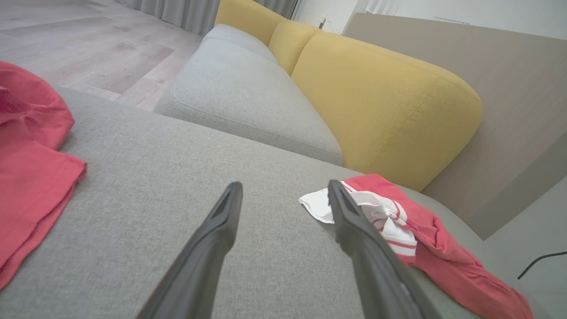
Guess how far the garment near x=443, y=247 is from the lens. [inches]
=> 10.2 inches
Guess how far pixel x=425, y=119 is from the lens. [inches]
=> 23.3 inches
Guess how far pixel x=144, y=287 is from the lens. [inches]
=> 6.0 inches
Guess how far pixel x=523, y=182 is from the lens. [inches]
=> 23.4 inches
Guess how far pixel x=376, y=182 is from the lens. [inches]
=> 13.9 inches
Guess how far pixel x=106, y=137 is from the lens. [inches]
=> 10.0 inches
